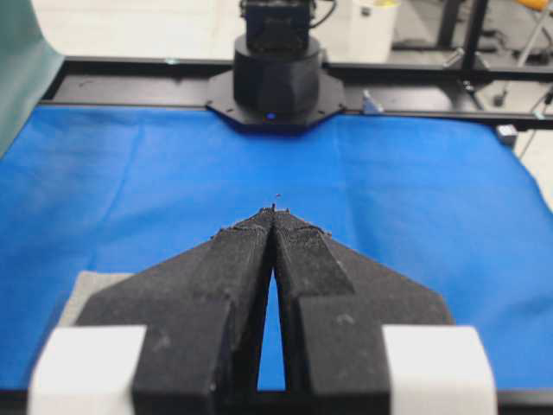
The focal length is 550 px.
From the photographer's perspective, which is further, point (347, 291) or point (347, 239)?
point (347, 239)

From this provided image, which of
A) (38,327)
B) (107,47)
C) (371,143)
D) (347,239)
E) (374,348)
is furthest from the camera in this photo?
(107,47)

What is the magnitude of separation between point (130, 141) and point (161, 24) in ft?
7.192

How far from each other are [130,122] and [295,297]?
27.99 inches

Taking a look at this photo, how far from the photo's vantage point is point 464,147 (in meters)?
0.721

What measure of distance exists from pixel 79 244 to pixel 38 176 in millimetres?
145

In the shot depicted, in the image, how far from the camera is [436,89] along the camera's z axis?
87.9cm

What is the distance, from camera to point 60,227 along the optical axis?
22.80 inches

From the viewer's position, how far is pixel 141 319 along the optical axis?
3.45 inches

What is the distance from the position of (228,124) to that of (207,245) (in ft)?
2.156

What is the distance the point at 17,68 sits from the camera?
0.764m

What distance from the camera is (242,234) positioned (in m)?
0.134

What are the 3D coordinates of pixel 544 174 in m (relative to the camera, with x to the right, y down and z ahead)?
(0.347, -0.037, 0.683)

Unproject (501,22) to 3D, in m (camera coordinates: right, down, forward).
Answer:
(1.459, -1.129, 3.399)

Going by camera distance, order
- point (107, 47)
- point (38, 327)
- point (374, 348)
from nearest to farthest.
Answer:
point (374, 348), point (38, 327), point (107, 47)

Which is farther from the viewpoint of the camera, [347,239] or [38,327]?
[347,239]

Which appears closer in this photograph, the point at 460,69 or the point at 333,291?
the point at 333,291

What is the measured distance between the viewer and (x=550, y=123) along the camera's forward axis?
768 millimetres

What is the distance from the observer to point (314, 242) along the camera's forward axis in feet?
0.416

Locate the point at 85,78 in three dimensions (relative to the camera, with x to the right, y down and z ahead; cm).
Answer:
(-29.3, -20.2, 88.4)

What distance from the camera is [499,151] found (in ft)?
2.344

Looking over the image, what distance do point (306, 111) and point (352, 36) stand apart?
86.44 inches

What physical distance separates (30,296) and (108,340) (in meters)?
0.466
